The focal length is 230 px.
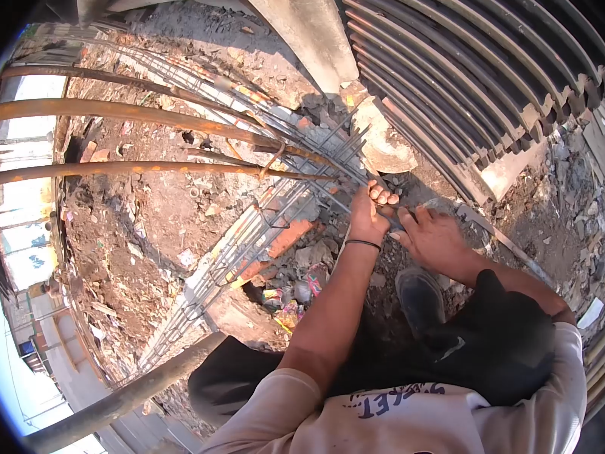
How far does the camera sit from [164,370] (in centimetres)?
54.7

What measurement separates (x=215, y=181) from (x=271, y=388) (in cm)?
74.3

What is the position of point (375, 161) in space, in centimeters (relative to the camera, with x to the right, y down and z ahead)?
(18.6, -16.9, 56.2)

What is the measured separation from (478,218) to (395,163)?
0.843 ft

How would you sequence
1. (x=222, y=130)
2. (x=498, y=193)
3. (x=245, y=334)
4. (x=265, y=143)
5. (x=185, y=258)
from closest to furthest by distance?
(x=222, y=130) → (x=265, y=143) → (x=498, y=193) → (x=245, y=334) → (x=185, y=258)

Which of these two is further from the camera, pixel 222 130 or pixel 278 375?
pixel 278 375

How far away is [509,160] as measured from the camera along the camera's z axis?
0.343 m

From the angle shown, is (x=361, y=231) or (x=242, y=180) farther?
(x=242, y=180)

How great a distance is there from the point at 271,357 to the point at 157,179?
83.2 centimetres

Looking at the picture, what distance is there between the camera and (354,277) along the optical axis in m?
0.367

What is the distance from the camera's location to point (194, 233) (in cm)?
84.8

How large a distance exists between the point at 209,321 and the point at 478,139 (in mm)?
1005

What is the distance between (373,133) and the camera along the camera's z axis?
579 mm

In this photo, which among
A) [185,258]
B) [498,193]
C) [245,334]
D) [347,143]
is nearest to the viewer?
[498,193]

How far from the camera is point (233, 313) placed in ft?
2.548

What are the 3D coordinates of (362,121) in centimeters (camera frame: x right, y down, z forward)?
(15.6, -28.6, 56.6)

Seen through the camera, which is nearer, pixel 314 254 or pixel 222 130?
pixel 222 130

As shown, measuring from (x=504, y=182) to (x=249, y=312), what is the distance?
85.1cm

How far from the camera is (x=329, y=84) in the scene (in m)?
0.446

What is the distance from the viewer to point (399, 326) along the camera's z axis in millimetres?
553

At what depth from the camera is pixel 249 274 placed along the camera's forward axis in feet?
2.327

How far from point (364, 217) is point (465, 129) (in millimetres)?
236

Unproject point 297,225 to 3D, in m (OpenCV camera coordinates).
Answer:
(-0.012, -0.004, 0.617)
